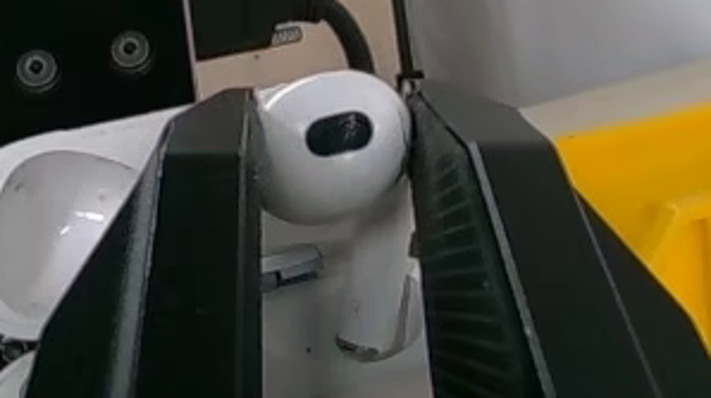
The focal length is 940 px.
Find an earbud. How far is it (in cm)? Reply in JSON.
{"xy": [335, 127], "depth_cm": 9.6}
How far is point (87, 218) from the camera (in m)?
0.13
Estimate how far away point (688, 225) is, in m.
0.35
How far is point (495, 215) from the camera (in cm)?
6.9
